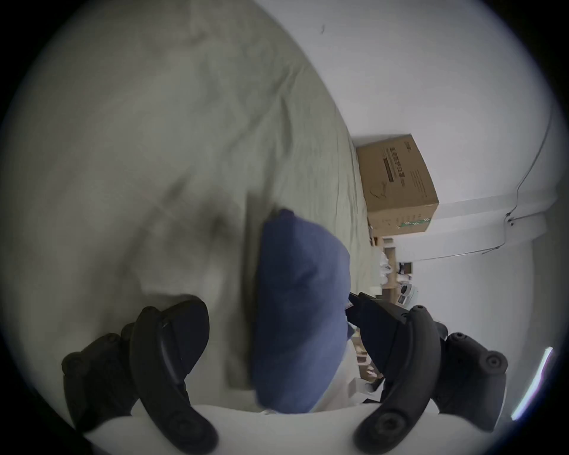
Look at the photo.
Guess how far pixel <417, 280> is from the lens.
Depth: 2.432 m.
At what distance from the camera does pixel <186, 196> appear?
Pixel <186, 196> sits about 0.085 m away.
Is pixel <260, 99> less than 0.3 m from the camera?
Yes.
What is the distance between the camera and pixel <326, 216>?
Estimated at 0.281 m.
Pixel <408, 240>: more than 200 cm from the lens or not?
Yes.
